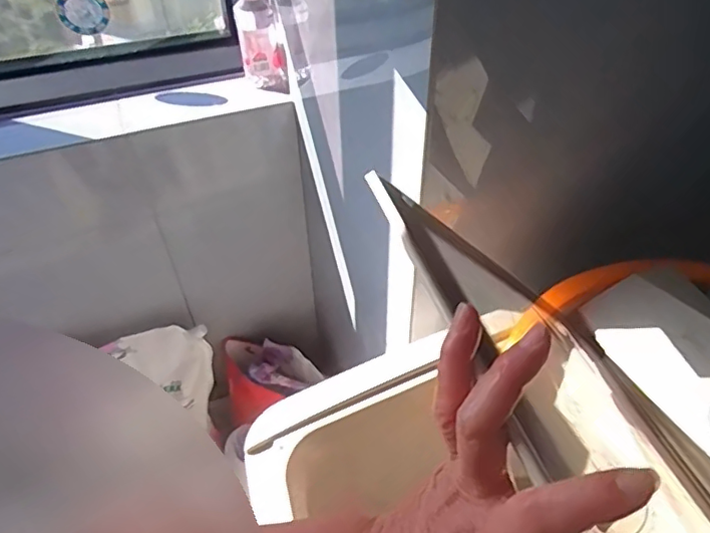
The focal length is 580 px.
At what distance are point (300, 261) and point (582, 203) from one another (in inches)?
28.74

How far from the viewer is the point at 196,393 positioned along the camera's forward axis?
1.276 m

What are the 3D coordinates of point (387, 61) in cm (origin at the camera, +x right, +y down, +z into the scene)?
(5.8, -36.0, 100.9)

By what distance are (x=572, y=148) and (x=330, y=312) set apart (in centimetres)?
77.2

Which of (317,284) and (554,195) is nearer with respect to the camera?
(554,195)

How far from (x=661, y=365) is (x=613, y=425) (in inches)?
3.04

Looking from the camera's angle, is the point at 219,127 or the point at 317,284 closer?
the point at 219,127

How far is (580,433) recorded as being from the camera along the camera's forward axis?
59.5 centimetres

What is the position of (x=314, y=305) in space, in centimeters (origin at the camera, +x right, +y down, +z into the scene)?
(-9.0, 8.7, 131.1)

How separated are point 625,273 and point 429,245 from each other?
36.3 centimetres

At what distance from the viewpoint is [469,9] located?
48.3 centimetres

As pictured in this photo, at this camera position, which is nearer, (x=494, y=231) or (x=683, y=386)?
(x=683, y=386)

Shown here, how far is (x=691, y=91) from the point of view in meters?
0.621

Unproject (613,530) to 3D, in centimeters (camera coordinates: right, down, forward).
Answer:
(24.5, 25.0, 53.9)

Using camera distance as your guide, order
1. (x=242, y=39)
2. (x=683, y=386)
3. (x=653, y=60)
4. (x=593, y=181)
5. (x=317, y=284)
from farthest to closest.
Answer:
(x=317, y=284) → (x=242, y=39) → (x=593, y=181) → (x=653, y=60) → (x=683, y=386)

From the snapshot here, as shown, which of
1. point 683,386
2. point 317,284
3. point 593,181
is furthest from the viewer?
point 317,284

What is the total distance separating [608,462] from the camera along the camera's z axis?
56.9cm

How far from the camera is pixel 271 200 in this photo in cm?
121.4

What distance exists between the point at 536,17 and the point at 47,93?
84.4cm

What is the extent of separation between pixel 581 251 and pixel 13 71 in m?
0.925

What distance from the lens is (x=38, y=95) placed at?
101.7 cm

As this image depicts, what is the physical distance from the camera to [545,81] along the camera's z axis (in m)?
0.574

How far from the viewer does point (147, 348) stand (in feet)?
3.961
